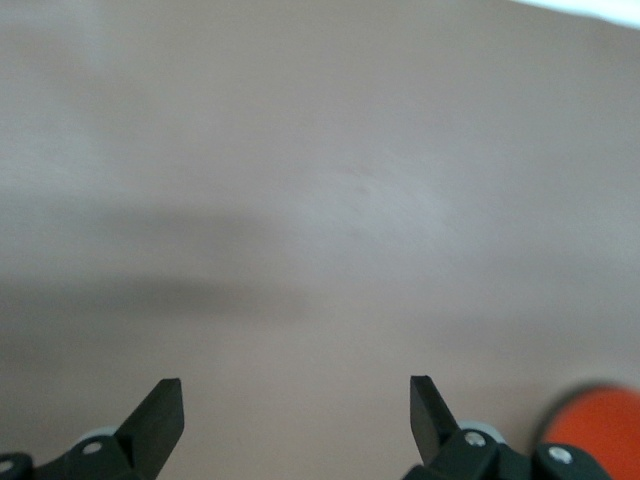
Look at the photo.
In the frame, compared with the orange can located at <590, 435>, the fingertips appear higher.
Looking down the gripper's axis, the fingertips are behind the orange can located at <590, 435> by 0.217 m.
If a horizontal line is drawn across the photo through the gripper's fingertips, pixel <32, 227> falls above it.
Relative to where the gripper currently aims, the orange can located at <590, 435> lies 0.293 m right and 0.170 m down.
